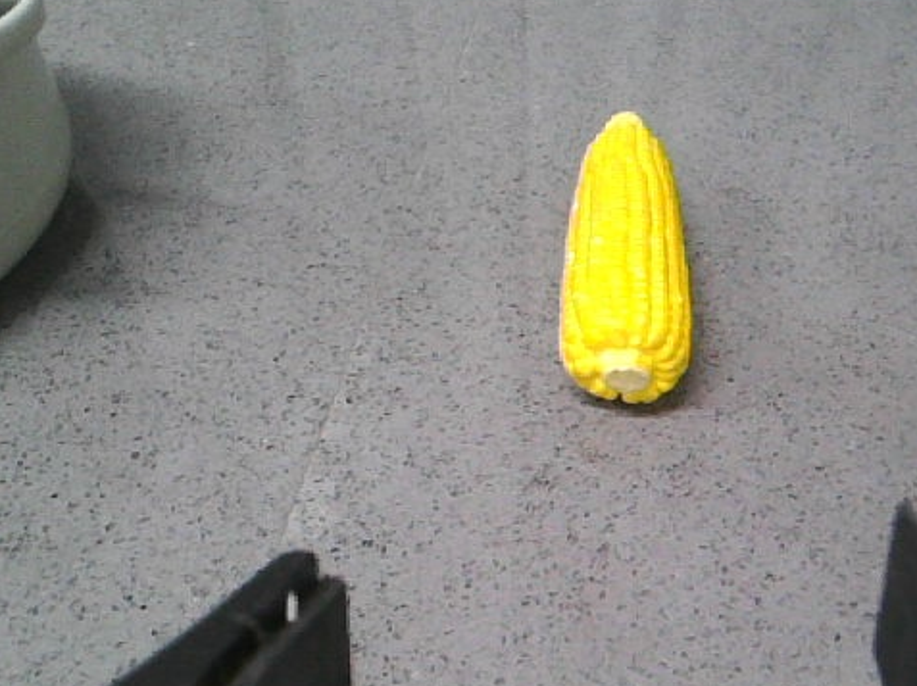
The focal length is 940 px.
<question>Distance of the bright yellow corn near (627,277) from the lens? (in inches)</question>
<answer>14.1</answer>
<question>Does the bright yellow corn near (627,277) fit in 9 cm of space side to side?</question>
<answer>yes</answer>
